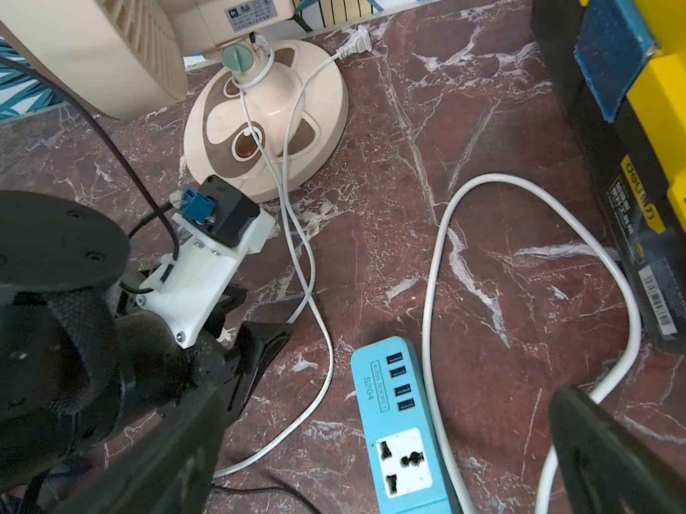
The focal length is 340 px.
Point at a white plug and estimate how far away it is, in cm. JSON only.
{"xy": [358, 44], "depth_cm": 43.5}
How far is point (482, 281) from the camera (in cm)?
30.3
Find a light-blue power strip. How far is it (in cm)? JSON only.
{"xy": [411, 484], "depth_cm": 23.7}
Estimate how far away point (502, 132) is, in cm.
35.1
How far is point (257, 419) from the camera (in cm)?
30.8
